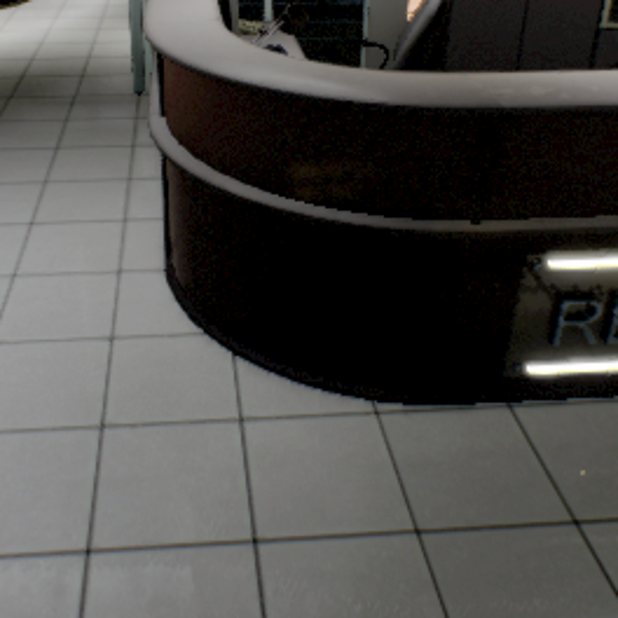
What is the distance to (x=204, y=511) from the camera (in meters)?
2.54

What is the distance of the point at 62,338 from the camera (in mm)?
3151

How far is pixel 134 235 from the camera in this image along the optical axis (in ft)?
12.6

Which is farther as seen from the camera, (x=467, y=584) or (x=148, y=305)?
(x=148, y=305)

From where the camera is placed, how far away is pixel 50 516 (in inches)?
97.2

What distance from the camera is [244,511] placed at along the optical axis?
2.55 m

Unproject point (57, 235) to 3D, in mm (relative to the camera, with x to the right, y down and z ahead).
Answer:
(-1322, -391, 3805)

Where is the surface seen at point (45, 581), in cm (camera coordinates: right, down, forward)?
(-77, 76, 230)

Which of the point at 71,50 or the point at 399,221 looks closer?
the point at 399,221

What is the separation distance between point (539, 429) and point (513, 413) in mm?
103

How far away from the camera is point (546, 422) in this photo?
2972 mm

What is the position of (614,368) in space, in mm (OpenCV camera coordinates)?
(1108, 180, 3028)

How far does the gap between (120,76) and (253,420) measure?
4041 millimetres

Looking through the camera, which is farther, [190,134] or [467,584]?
[190,134]

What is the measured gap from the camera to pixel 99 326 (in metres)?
3.23

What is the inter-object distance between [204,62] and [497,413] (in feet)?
5.48

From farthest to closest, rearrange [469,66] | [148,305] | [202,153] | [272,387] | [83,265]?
[469,66]
[83,265]
[148,305]
[272,387]
[202,153]

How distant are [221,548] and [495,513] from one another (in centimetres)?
87

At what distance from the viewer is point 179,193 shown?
3105 mm

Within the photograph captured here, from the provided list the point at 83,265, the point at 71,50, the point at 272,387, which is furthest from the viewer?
the point at 71,50

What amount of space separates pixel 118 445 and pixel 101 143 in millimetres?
2659

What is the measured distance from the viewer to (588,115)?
2.39 metres

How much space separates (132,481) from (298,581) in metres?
0.63
